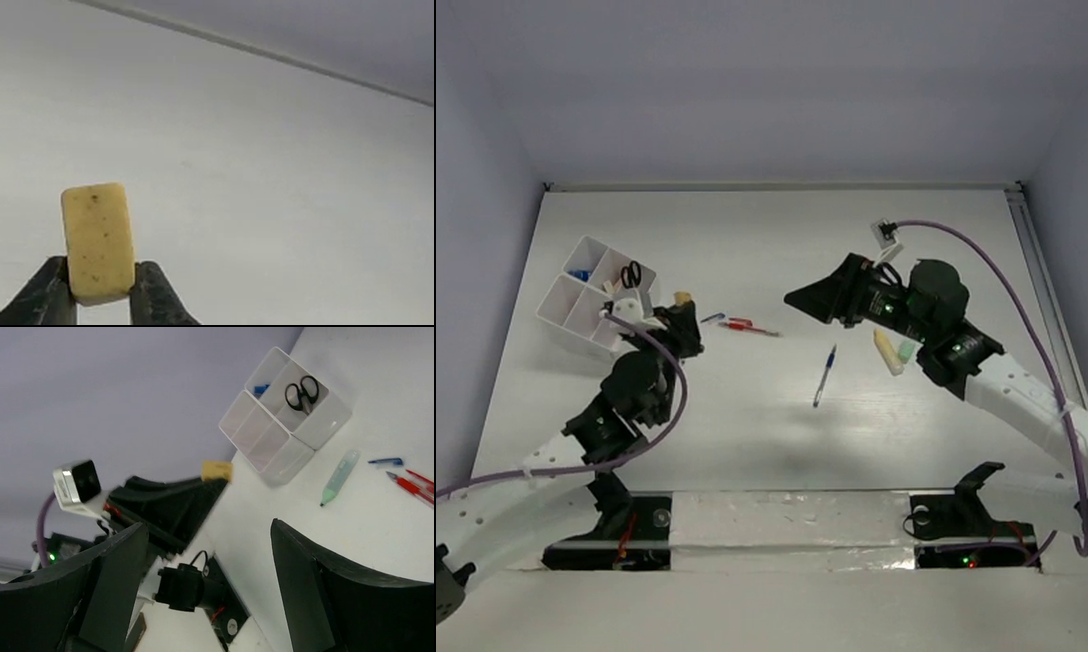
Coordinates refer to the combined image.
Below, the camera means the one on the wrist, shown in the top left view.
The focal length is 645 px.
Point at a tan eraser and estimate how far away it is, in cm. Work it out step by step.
Pixel: (97, 240)
Edge pixels: (93, 186), (106, 302)
Apparent span = √((106 − 93)² + (302 − 186)²) = 117 px
True span ≈ 2.5 cm
Distance from the camera = focal length × true span ÷ apparent span = 645 × 2.5 ÷ 117 = 13.8 cm
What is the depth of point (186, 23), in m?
0.74
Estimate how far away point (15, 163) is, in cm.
48.0
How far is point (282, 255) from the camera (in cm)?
55.1
